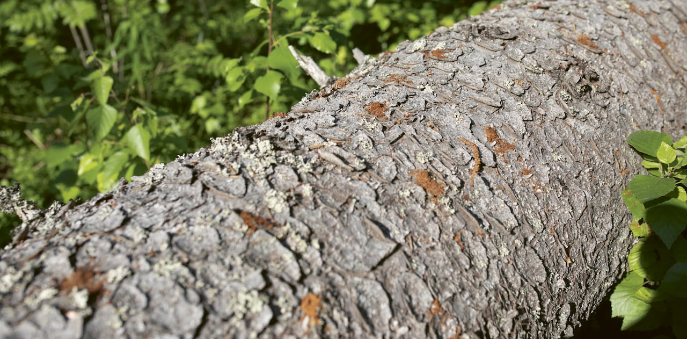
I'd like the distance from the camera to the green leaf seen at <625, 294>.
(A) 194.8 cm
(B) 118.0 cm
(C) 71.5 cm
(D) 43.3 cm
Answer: D
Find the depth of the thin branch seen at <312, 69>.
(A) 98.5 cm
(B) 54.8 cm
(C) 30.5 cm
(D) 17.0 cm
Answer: B
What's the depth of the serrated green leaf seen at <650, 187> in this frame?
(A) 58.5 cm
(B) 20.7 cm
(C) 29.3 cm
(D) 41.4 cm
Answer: D
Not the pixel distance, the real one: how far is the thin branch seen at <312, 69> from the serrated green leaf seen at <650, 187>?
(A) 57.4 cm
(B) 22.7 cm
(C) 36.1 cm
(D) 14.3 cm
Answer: C
